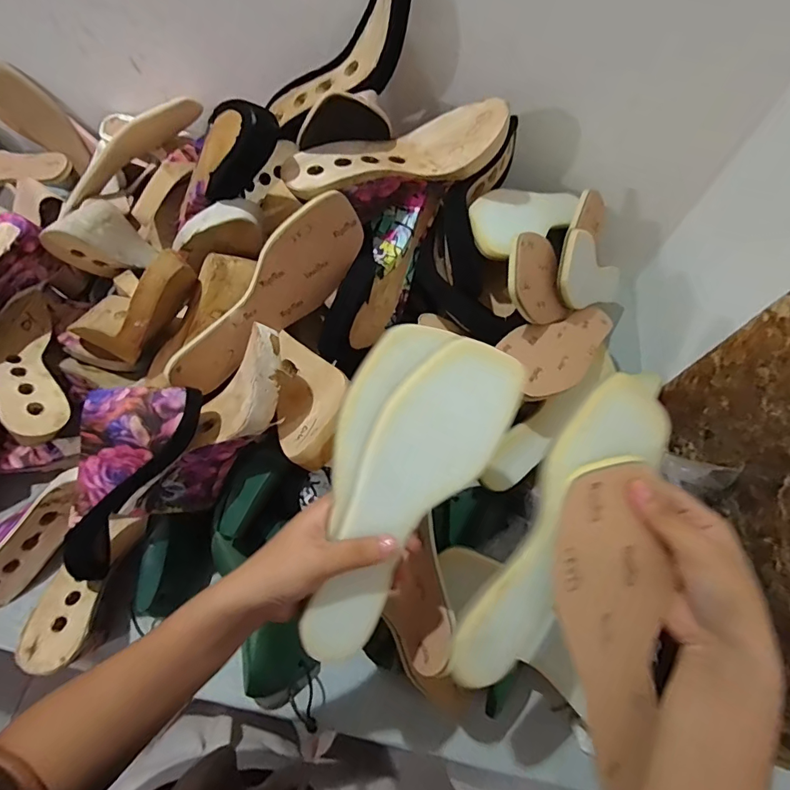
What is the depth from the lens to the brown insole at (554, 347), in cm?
53.2
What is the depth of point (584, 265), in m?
0.575
